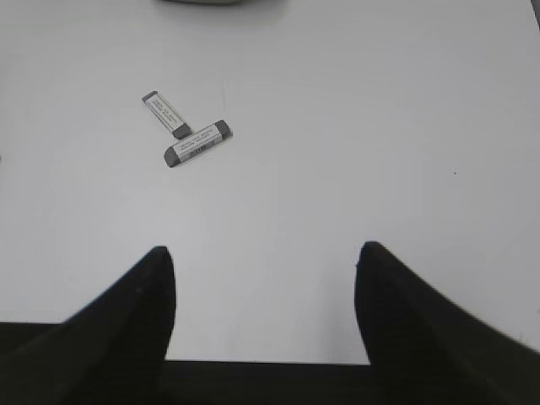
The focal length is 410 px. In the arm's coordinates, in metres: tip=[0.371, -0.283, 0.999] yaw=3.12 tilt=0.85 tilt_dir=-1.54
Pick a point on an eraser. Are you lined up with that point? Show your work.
Eraser: at (154, 100)
Spot straight below the gripper: (278, 336)
Error right in the image ≈ -0.113 m
Error up in the image ≈ 0.212 m
Image right, in the arm's axes = (cos(yaw), sin(yaw)) = (cos(3.12), sin(3.12)) = (-1.000, 0.022)
Image up, in the arm's axes = (-sin(yaw), cos(yaw)) = (-0.022, -1.000)
Move = error right × image right + error up × image up = -0.113 × (-1.000, 0.022) + 0.212 × (-0.022, -1.000) = (0.108, -0.214) m
New position = tip + move = (0.371, -0.283) + (0.108, -0.214) = (0.479, -0.497) m
Length of the move = √(0.108² + (-0.214)²) = 0.240 m
Lined up (within 0.02 m)? 0.240 ≥ 0.02, so no
